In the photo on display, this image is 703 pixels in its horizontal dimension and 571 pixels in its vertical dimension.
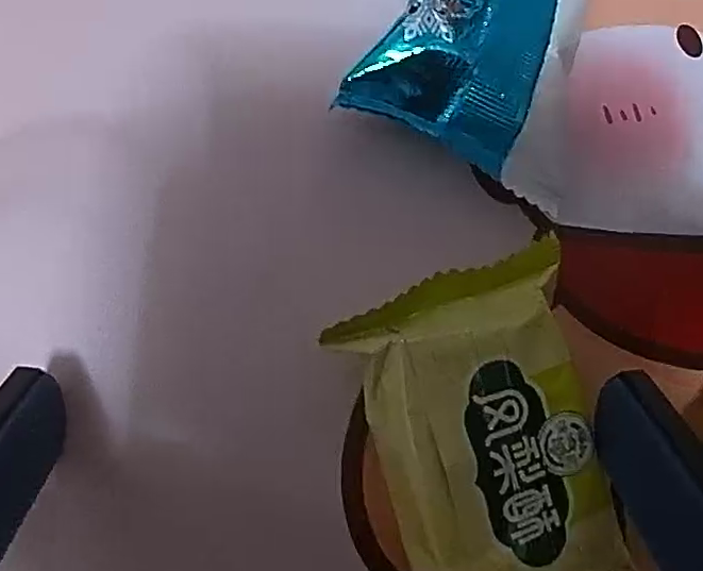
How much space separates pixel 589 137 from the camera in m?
0.14

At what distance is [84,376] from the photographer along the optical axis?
4.59 inches

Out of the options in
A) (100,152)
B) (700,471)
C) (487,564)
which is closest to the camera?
(700,471)

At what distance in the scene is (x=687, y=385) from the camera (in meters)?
0.13

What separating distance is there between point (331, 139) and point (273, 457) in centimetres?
6.4

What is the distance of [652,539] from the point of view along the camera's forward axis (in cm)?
8.9

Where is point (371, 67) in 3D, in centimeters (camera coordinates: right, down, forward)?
(0.4, -4.1, 11.9)

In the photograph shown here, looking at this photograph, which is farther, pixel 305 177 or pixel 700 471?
pixel 305 177

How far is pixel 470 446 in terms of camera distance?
0.11m

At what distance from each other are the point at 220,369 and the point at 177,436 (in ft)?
0.05

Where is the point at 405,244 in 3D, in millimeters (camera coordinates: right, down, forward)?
(11, -8, 130)

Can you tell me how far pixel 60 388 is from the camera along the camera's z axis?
115mm

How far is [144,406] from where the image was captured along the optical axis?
11.7 cm

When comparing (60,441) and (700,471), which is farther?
(60,441)

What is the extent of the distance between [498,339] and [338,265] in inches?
1.36

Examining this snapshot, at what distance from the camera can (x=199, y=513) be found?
11.5cm

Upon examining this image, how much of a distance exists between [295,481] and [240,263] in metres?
0.04

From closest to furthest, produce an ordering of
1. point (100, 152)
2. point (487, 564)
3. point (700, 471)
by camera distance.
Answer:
point (700, 471) < point (487, 564) < point (100, 152)

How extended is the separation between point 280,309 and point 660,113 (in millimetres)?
103

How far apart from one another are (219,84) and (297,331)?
0.05 metres

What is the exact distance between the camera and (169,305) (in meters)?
0.12

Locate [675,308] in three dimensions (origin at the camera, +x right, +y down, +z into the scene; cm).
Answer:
(7.3, 0.7, 13.5)
